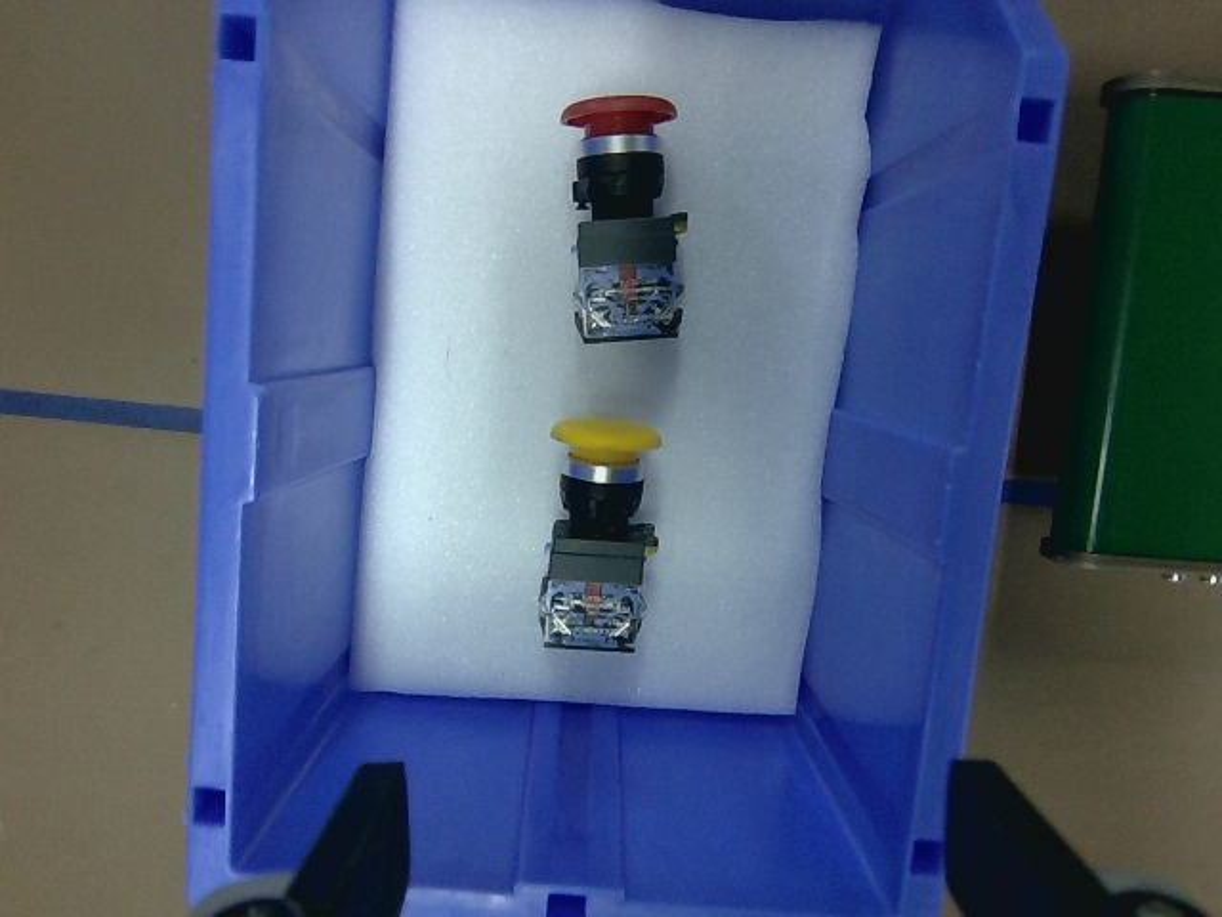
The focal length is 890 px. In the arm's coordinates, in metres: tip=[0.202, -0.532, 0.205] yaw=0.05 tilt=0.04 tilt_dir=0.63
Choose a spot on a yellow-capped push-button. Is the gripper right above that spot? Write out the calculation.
Yellow-capped push-button: pixel (602, 541)
Where the gripper would land: (641, 590)
Gap right in the picture ≈ -0.013 m
Gap up in the picture ≈ 0.018 m
Picture right, in the arm's axes = (cos(yaw), sin(yaw)) = (cos(0.05), sin(0.05)) = (0.999, 0.050)
Picture up, in the arm's axes = (-sin(yaw), cos(yaw)) = (-0.050, 0.999)
Move = gap right × picture right + gap up × picture up = -0.013 × (0.999, 0.050) + 0.018 × (-0.050, 0.999) = (-0.014, 0.017) m
Goal = tip + move = (0.202, -0.532) + (-0.014, 0.017) = (0.188, -0.515) m
Length of the move = √((-0.014)² + 0.017²) = 0.022 m
Lined up (within 0.02 m)? 0.022 ≥ 0.02, so no
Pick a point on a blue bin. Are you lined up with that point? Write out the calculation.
Blue bin: pixel (287, 575)
Where the gripper would land: (641, 590)
Gap right in the picture ≈ -0.106 m
Gap up in the picture ≈ 0.018 m
Picture right, in the arm's axes = (cos(yaw), sin(yaw)) = (cos(0.05), sin(0.05)) = (0.999, 0.050)
Picture up, in the arm's axes = (-sin(yaw), cos(yaw)) = (-0.050, 0.999)
Move = gap right × picture right + gap up × picture up = -0.106 × (0.999, 0.050) + 0.018 × (-0.050, 0.999) = (-0.107, 0.013) m
Goal = tip + move = (0.202, -0.532) + (-0.107, 0.013) = (0.095, -0.519) m
Length of the move = √((-0.107)² + 0.013²) = 0.108 m
Lined up (within 0.02 m)? 0.108 ≥ 0.02, so no
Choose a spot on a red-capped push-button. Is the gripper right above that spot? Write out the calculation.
Red-capped push-button: pixel (623, 214)
Where the gripper would land: (641, 590)
Gap right in the picture ≈ -0.004 m
Gap up in the picture ≈ 0.127 m
Picture right, in the arm's axes = (cos(yaw), sin(yaw)) = (cos(0.05), sin(0.05)) = (0.999, 0.050)
Picture up, in the arm's axes = (-sin(yaw), cos(yaw)) = (-0.050, 0.999)
Move = gap right × picture right + gap up × picture up = -0.004 × (0.999, 0.050) + 0.127 × (-0.050, 0.999) = (-0.010, 0.127) m
Goal = tip + move = (0.202, -0.532) + (-0.010, 0.127) = (0.192, -0.405) m
Length of the move = √((-0.010)² + 0.127²) = 0.127 m
Lined up (within 0.02 m)? 0.127 ≥ 0.02, so no
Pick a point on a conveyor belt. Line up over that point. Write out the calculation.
Conveyor belt: pixel (1146, 289)
Where the gripper would land: (641, 590)
Gap right in the picture ≈ 0.166 m
Gap up in the picture ≈ 0.098 m
Picture right, in the arm's axes = (cos(yaw), sin(yaw)) = (cos(0.05), sin(0.05)) = (0.999, 0.050)
Picture up, in the arm's axes = (-sin(yaw), cos(yaw)) = (-0.050, 0.999)
Move = gap right × picture right + gap up × picture up = 0.166 × (0.999, 0.050) + 0.098 × (-0.050, 0.999) = (0.161, 0.106) m
Goal = tip + move = (0.202, -0.532) + (0.161, 0.106) = (0.363, -0.426) m
Length of the move = √(0.161² + 0.106²) = 0.193 m
Lined up to begin with (within 0.02 m)? 0.193 ≥ 0.02, so no
